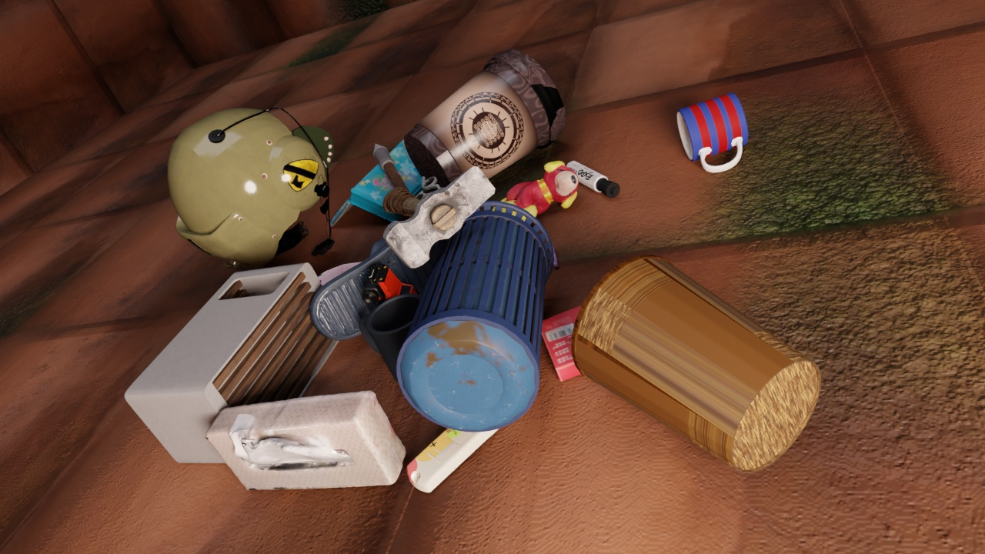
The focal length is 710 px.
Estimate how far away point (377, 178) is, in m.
1.202
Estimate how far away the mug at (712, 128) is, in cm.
97.5
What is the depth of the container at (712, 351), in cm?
59.4
